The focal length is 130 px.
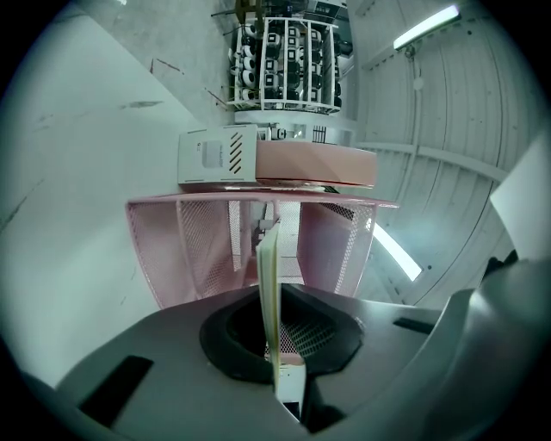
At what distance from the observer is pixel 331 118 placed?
2224 mm

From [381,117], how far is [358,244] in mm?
3215

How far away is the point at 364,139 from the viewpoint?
7.769ft

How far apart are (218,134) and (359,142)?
339.4 centimetres

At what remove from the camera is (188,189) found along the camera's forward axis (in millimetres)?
205

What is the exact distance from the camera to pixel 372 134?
6.811ft

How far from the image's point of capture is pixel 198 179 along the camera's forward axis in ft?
0.583

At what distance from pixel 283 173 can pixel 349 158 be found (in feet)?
0.360

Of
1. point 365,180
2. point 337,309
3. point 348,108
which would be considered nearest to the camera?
point 337,309

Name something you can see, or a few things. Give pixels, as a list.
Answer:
- organizer [207,250]

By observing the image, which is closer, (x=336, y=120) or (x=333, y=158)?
(x=333, y=158)

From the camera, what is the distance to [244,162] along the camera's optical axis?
175 millimetres

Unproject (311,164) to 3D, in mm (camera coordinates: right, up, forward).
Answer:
(51, 85, 184)

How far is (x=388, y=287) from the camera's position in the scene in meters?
1.593

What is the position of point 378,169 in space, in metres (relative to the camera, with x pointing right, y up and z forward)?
(1.986, 1.017, 2.080)

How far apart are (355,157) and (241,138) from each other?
7.00 inches

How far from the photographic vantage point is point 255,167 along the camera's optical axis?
0.586ft

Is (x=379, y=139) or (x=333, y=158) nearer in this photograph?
(x=333, y=158)
